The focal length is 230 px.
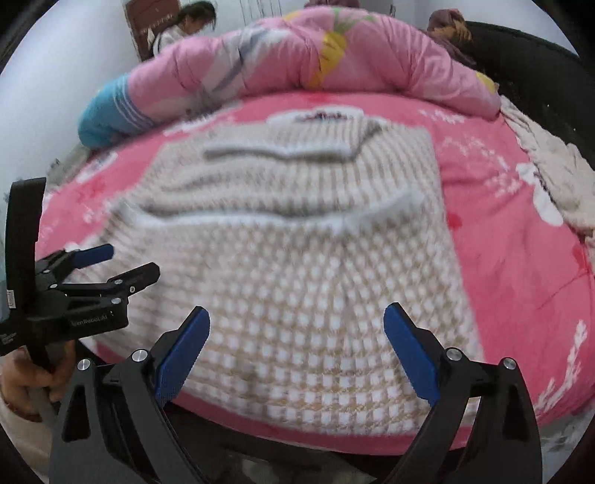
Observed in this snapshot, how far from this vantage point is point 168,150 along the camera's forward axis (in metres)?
0.311

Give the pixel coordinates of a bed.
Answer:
(520, 283)

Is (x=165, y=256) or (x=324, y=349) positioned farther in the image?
(x=165, y=256)

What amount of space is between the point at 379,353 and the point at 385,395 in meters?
0.029

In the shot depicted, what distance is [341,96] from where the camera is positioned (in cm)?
47.5

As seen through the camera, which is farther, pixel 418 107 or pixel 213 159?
pixel 418 107

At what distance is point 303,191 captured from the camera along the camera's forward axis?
204 millimetres

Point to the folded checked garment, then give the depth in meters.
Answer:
[297, 260], 0.175 meters

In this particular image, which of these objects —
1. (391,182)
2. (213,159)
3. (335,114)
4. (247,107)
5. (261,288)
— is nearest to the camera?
(261,288)

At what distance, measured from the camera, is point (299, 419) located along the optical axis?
0.114 meters

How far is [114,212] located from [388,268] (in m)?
0.346

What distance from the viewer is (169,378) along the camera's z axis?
0.064 metres

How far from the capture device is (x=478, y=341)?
0.365ft

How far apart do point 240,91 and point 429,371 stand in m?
0.704

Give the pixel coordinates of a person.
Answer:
(182, 25)

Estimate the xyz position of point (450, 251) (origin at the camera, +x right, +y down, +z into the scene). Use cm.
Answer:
(13.0, 0.5, 15.8)

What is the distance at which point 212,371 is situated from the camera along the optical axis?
0.443ft

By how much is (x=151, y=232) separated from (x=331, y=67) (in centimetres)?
54.5

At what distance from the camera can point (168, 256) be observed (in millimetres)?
195

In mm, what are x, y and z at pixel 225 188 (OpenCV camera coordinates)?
(-74, -61, 231)
